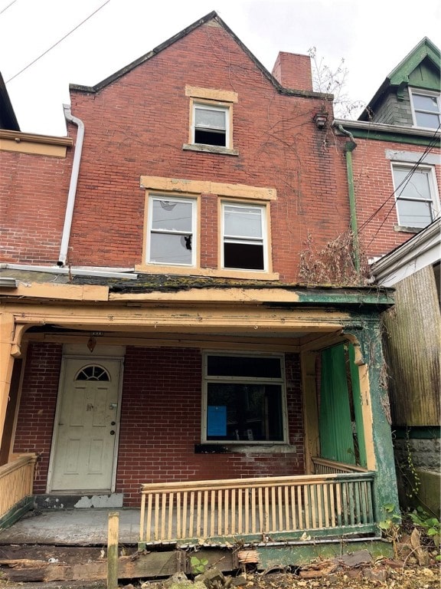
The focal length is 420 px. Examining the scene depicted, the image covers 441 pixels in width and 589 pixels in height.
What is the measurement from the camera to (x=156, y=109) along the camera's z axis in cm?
896

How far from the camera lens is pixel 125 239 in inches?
316

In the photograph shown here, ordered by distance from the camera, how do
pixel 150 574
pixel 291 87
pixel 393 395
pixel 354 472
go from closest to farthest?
pixel 150 574, pixel 354 472, pixel 393 395, pixel 291 87

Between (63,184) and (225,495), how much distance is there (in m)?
6.26

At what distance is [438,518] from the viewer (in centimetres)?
587

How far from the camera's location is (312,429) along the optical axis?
303 inches

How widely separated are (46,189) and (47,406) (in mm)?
4000

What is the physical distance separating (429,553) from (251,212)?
639 centimetres

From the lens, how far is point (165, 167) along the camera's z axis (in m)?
8.62

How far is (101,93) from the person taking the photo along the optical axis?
29.0ft

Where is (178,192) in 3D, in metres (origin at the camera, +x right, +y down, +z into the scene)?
(-0.85, -2.05, 8.50)

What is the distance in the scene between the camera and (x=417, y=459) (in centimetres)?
649

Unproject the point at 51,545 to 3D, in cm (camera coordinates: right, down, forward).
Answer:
(-207, 308, 519)

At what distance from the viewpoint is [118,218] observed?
812 centimetres

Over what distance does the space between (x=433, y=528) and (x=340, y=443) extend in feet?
5.39

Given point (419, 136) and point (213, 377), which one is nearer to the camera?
point (213, 377)

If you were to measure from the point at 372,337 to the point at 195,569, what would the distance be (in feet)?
12.1

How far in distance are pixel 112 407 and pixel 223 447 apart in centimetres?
210

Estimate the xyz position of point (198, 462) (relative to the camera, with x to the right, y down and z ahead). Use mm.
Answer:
(-382, 2938, 7395)

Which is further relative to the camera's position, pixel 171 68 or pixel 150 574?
pixel 171 68

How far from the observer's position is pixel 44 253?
7.66 metres

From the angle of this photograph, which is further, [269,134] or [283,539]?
[269,134]

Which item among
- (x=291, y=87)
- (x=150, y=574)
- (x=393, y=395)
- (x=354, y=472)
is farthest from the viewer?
(x=291, y=87)
